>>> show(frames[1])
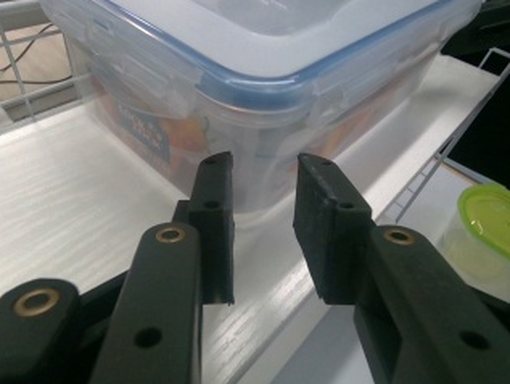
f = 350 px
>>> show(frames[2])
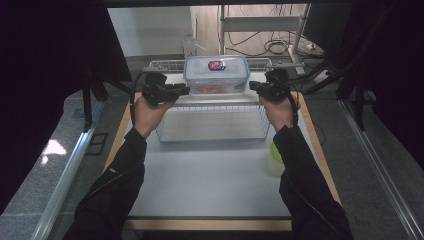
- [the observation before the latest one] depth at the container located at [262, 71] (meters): 0.097
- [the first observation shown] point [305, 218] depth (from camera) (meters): 0.101
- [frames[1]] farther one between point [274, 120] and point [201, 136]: point [201, 136]
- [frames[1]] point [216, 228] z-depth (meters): 0.081
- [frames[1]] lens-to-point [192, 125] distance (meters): 0.138
